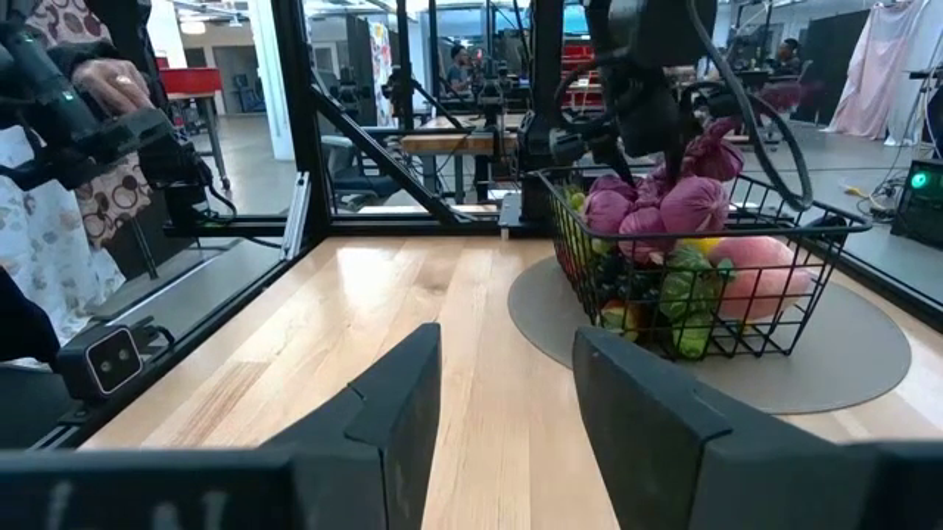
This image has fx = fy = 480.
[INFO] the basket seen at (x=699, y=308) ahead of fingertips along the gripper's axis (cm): 27.4
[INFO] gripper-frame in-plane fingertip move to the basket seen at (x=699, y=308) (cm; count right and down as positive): +18.3, +12.2
